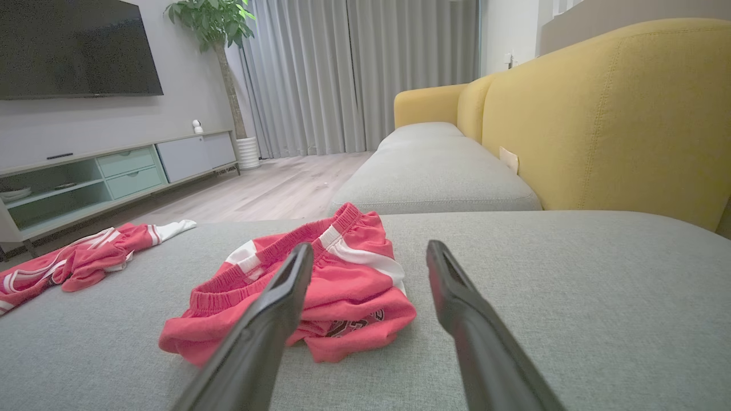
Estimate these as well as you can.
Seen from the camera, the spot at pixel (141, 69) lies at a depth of 233.9 centimeters.
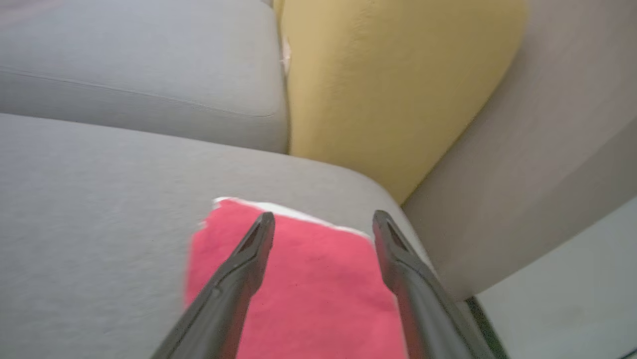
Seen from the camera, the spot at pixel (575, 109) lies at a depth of 32.3 centimeters.
